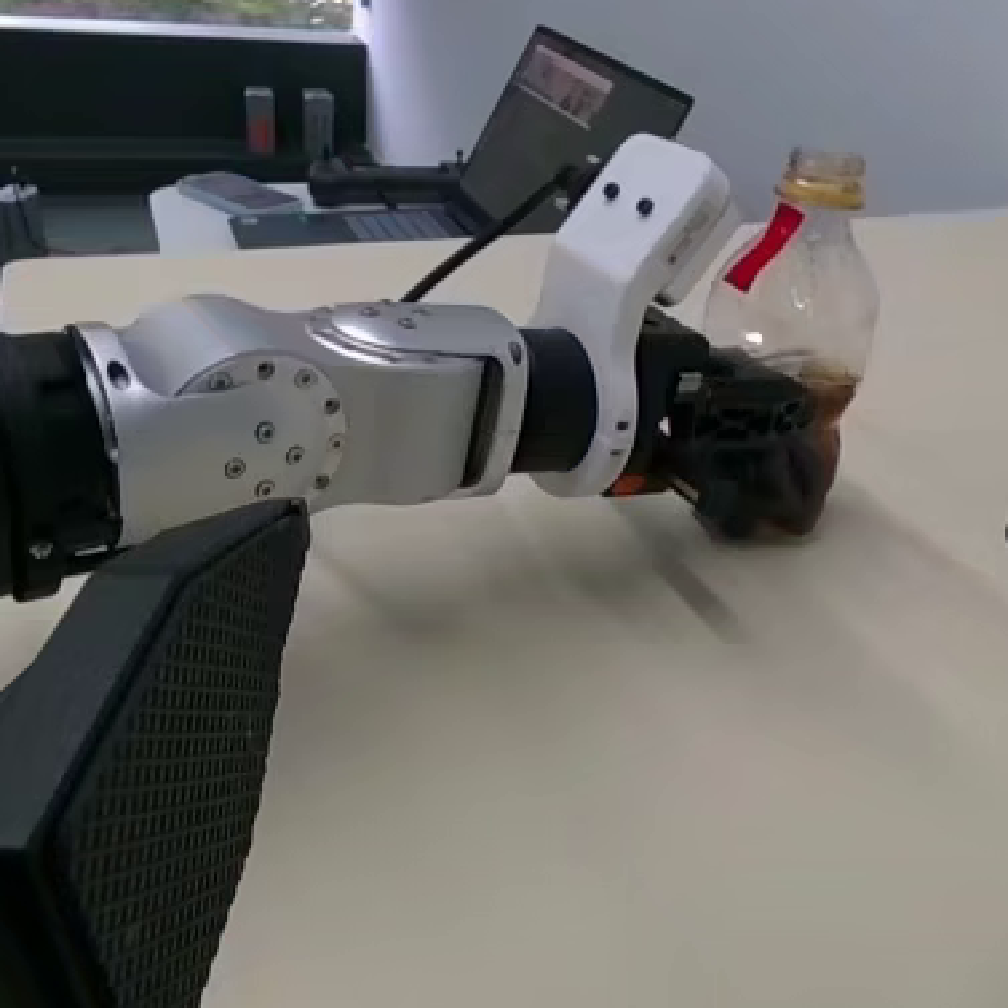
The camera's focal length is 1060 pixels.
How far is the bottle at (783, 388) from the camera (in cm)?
40.5
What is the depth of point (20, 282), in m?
0.572
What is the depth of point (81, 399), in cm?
25.1
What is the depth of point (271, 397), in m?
0.270
